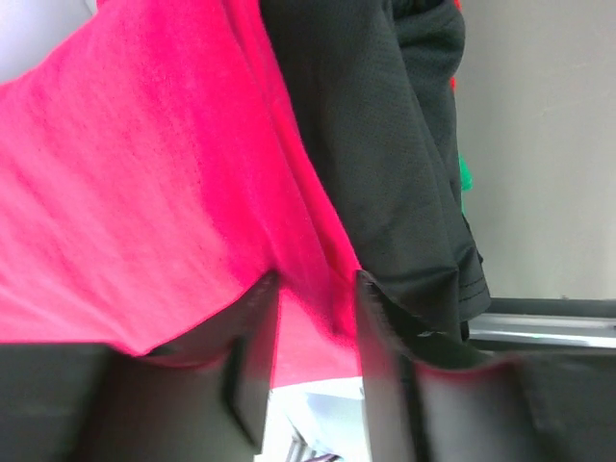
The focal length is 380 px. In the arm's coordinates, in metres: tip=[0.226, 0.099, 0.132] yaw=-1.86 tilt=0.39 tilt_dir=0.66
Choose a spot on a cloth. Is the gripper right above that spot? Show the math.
Cloth: pixel (369, 66)
Spot straight below the gripper: (315, 279)
Error right in the image: about 0.010 m
Error up in the image: about 0.075 m
Image right, in the arm's axes = (cos(yaw), sin(yaw)) = (cos(-1.86), sin(-1.86)) = (-0.285, -0.958)
Image up, in the arm's axes = (-sin(yaw), cos(yaw)) = (0.958, -0.285)
Move = error right * image right + error up * image up = 0.010 * (-0.285, -0.958) + 0.075 * (0.958, -0.285) = (0.069, -0.031) m
New position = tip + move = (0.226, 0.099) + (0.069, -0.031) = (0.295, 0.068) m
Length of the move = sqrt(0.069^2 + (-0.031)^2) = 0.076 m
Lined up (within 0.02 m)? 0.076 >= 0.02, so no
